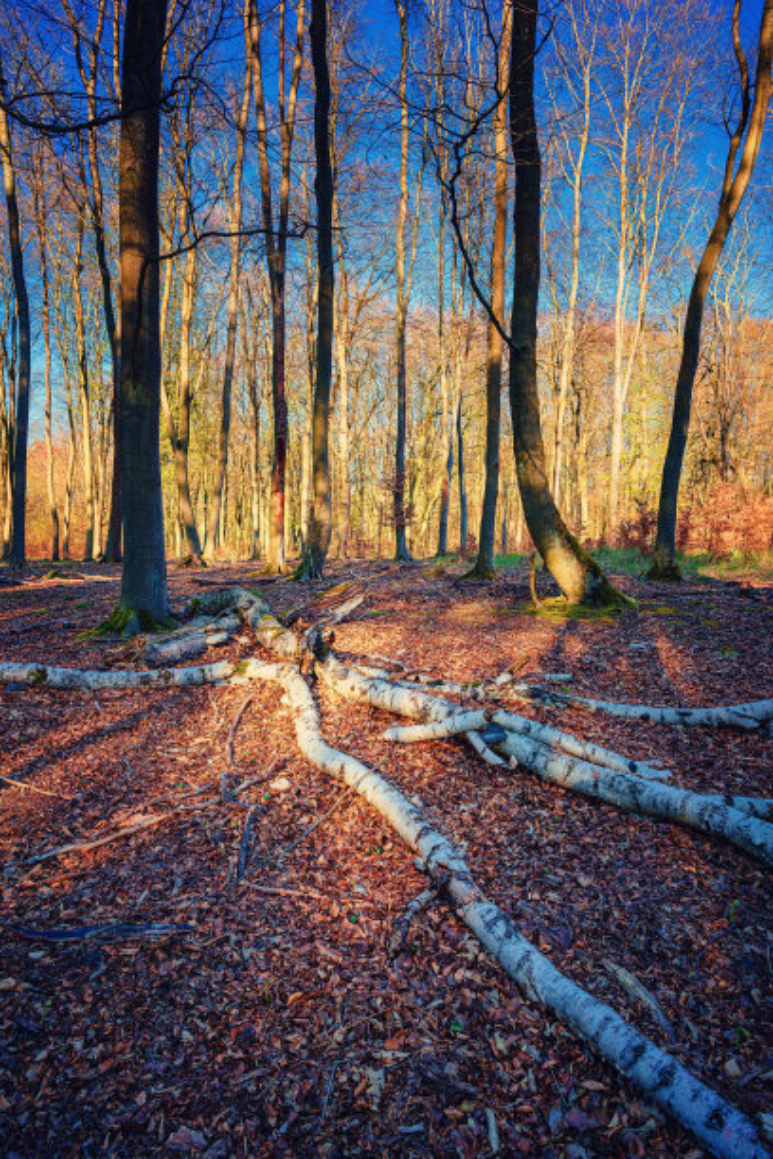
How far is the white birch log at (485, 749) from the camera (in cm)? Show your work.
Edges: (468, 731), (505, 769)
Physical size ~ 37.4 cm
Apparent size = sqrt((505 - 468)**2 + (769 - 731)**2) = 53 px
Focal length ~ 520 px
Depth = focal length * physical size / apparent size = 520 * 37.4 / 53 = 366.9 cm
